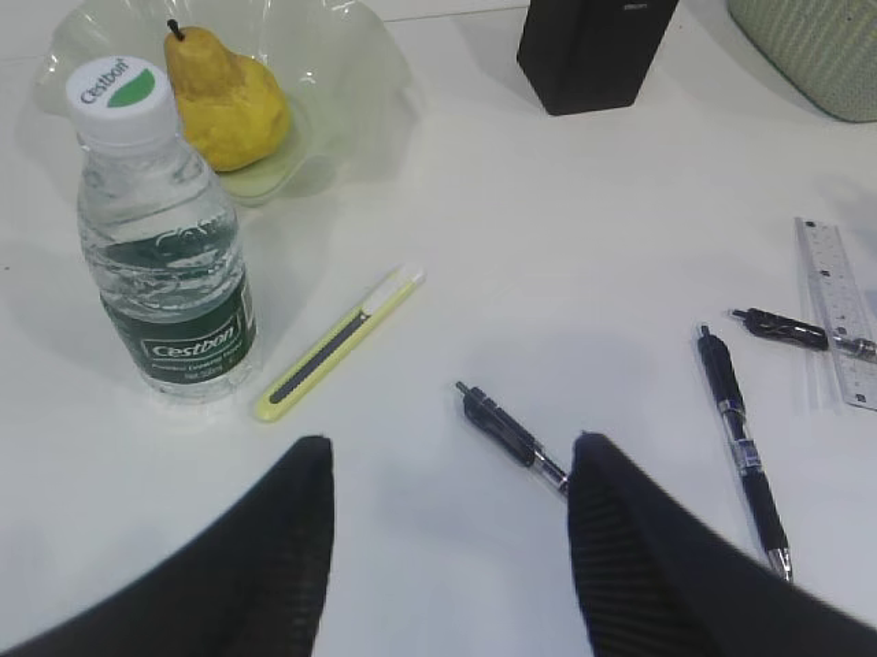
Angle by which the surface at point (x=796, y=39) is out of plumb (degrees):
9
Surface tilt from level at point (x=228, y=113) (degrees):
55
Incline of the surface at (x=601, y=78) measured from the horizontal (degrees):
89
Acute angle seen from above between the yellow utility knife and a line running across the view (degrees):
54
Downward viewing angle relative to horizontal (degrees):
57
